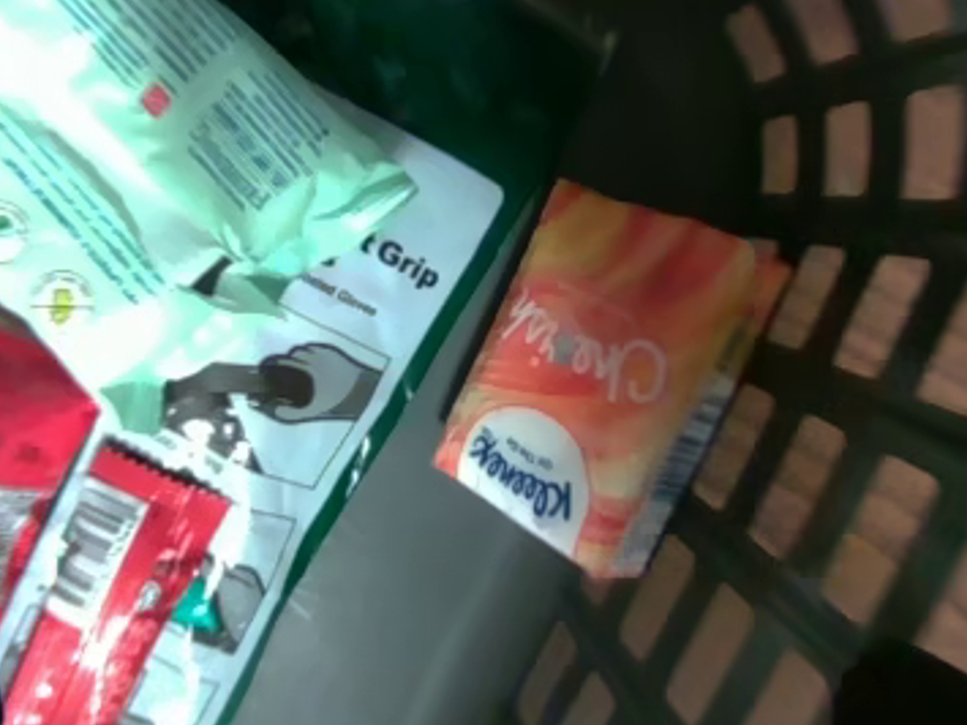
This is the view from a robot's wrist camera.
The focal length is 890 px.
Q: If I drag the red packet near 143,524 straight away from the orange pack, which way does it move in the image, right or left?
A: left
Q: Suppose the picture is drawn on a screen starting at its bottom row. Which shows up first, the red packet near 143,524 or the orange pack?
A: the red packet
Q: Were the orange pack and the red packet near 143,524 swapped, would the camera then see the orange pack to the right or left of the red packet near 143,524?
A: left
